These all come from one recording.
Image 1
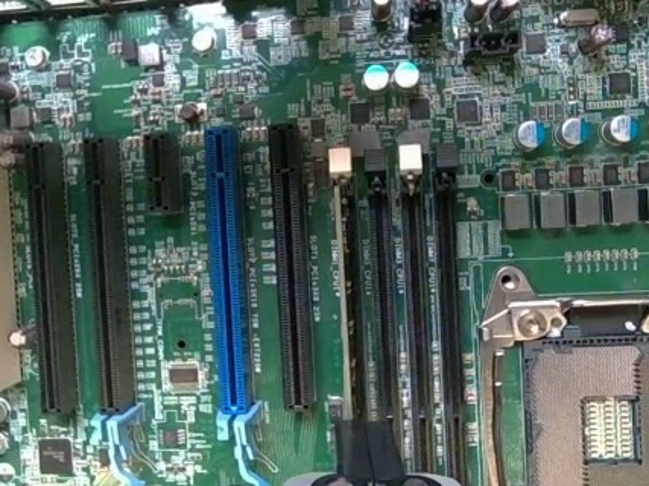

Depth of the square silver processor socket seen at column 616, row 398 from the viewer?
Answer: 186 millimetres
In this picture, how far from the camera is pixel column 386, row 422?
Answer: 191 millimetres
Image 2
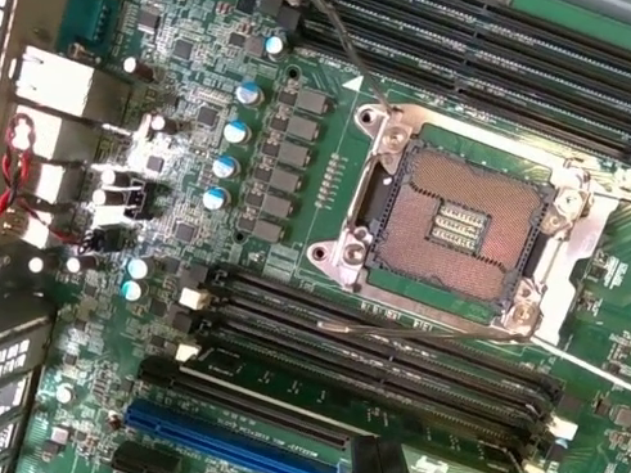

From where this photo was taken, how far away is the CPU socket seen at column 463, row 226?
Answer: 195 millimetres
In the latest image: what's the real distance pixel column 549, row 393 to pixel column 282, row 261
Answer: 115 millimetres
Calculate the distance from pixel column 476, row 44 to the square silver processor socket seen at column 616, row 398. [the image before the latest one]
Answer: 117 millimetres
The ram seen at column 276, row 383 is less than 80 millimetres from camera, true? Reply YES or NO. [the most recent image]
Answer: NO
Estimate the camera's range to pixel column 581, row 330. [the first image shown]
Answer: 186 millimetres
